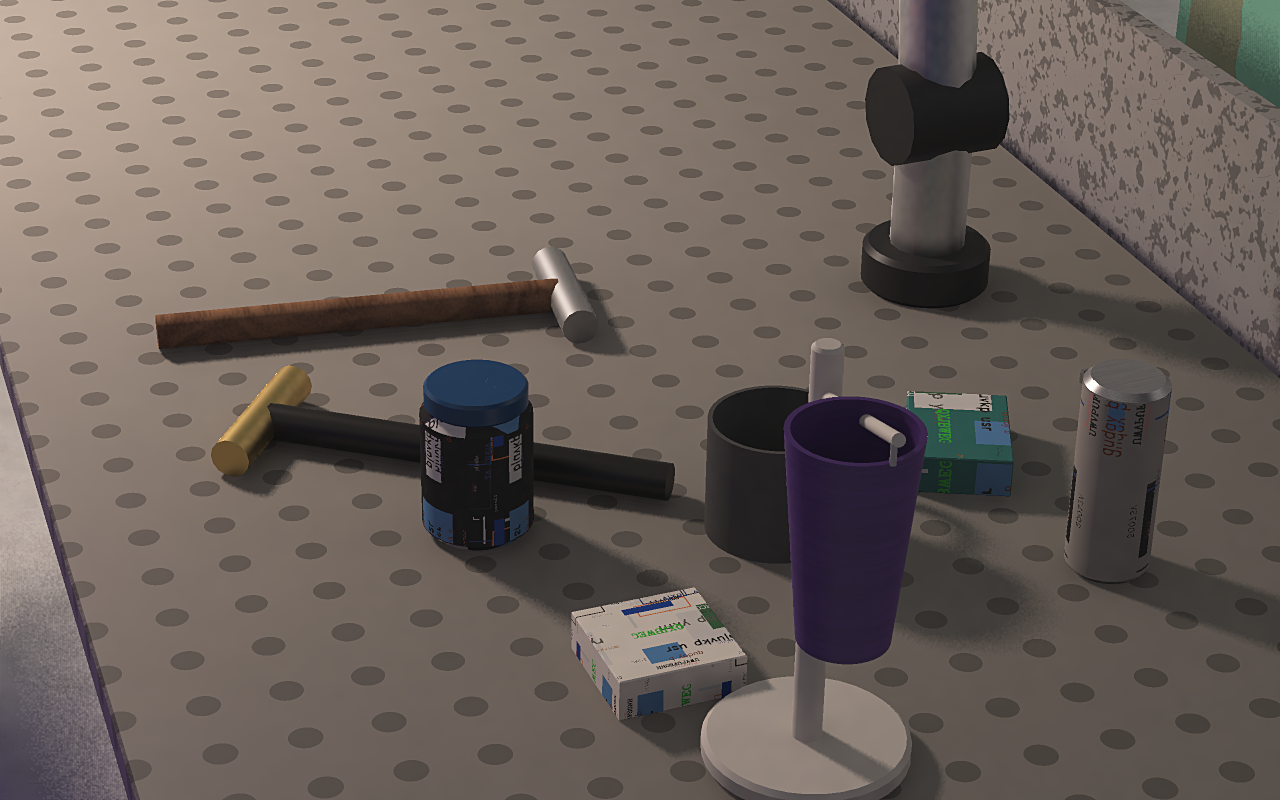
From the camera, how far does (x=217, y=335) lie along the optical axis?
6.126 feet

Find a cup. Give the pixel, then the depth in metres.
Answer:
(849, 523), 1.202 metres

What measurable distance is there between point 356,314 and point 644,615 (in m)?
0.454

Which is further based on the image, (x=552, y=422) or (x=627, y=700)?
(x=552, y=422)

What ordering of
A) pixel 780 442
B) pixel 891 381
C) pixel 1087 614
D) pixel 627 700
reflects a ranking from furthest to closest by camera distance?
pixel 891 381 → pixel 780 442 → pixel 1087 614 → pixel 627 700

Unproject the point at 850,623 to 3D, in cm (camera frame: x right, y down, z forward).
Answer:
(10.0, 10.6, 123.4)

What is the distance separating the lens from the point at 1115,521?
1.590 m

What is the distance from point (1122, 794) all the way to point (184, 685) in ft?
1.755

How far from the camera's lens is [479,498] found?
1.615m

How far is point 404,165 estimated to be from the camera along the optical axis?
2.170 m

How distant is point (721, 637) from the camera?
59.45 inches

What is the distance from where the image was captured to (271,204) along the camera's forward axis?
6.880 ft

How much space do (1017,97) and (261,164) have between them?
0.675 m

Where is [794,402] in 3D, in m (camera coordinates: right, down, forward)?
(0.099, 0.002, 1.672)

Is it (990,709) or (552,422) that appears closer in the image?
(990,709)

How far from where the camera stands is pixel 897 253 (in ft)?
6.403

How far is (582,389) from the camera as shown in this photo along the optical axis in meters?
1.830

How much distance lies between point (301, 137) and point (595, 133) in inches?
9.85
